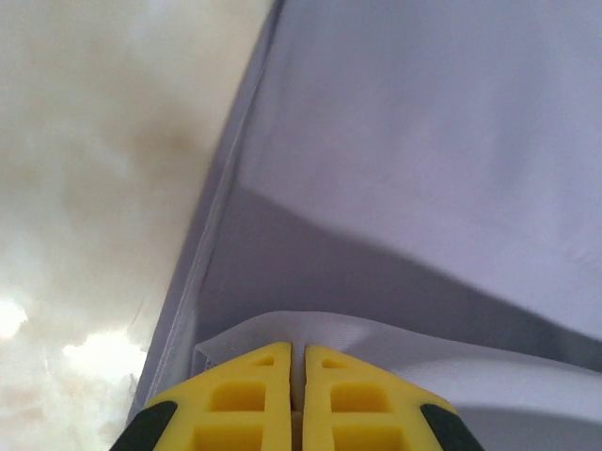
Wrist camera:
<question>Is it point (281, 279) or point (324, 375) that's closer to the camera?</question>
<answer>I'd say point (324, 375).</answer>
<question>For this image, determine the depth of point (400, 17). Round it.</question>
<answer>Its depth is about 6 inches.</answer>
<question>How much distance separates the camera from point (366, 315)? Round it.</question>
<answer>Point (366, 315) sits about 6 inches away.</answer>
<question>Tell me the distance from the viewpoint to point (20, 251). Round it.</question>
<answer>Estimated at 5 inches.</answer>
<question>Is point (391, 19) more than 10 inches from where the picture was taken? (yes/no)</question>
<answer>no</answer>
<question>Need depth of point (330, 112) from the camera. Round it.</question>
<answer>6 inches or so.</answer>
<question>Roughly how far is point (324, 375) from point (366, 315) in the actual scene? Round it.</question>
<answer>~4 inches</answer>
